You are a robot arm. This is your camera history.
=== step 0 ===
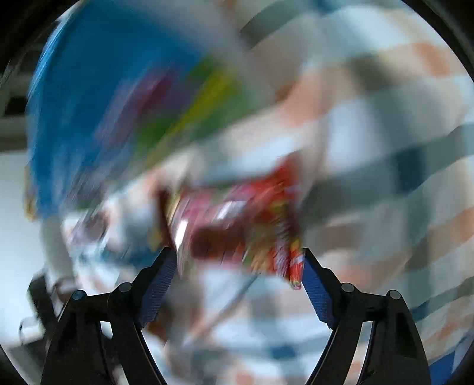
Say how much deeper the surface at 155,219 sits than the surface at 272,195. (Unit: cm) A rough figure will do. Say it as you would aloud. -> seven centimetres
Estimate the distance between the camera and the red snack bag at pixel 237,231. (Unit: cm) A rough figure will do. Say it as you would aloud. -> thirteen centimetres
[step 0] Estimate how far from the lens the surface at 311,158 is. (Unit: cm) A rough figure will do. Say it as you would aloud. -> eleven centimetres
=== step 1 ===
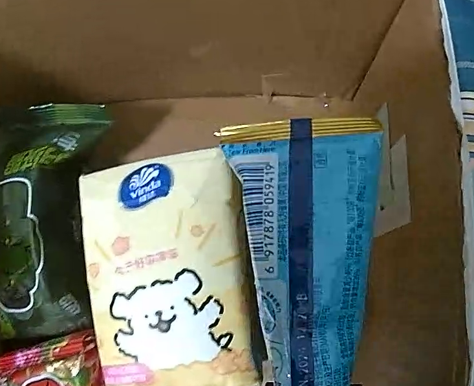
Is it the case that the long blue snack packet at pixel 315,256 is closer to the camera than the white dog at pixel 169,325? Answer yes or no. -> yes
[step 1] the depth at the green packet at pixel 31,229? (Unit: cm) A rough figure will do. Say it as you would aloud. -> sixteen centimetres
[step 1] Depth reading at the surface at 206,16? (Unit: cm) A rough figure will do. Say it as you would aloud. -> fourteen centimetres
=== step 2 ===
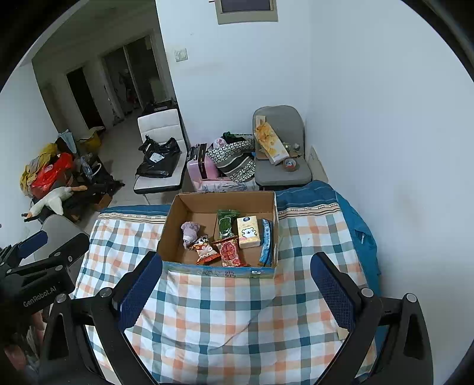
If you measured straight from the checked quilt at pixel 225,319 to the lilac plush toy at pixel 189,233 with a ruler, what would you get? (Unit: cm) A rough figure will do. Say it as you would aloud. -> twenty-nine centimetres
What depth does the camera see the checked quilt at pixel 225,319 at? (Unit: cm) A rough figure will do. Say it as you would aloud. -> forty-two centimetres
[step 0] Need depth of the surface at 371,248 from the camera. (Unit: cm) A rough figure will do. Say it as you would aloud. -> ten centimetres
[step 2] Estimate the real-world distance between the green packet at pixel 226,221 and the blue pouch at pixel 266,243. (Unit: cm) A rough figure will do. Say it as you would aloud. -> fifteen centimetres
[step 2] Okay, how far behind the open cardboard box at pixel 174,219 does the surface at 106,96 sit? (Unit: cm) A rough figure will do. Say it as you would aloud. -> two hundred thirty-five centimetres
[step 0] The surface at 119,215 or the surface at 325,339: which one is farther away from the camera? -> the surface at 119,215
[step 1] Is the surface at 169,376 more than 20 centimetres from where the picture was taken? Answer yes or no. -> no
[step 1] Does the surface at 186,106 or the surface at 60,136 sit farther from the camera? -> the surface at 186,106
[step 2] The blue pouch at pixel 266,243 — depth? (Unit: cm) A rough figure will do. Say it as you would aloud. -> fifty-four centimetres
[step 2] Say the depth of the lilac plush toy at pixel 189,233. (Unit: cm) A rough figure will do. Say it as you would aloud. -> fifty-seven centimetres
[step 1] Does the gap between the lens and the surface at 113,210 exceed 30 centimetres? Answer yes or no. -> no
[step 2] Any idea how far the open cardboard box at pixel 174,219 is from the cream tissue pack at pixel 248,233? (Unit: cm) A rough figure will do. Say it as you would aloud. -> twenty-four centimetres
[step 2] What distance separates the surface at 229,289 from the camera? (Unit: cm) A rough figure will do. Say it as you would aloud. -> forty-seven centimetres
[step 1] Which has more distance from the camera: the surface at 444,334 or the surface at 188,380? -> the surface at 188,380
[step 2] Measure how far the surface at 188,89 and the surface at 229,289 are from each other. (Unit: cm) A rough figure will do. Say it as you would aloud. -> one hundred thirty-one centimetres
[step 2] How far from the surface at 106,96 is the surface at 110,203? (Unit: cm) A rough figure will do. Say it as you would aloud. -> three hundred six centimetres
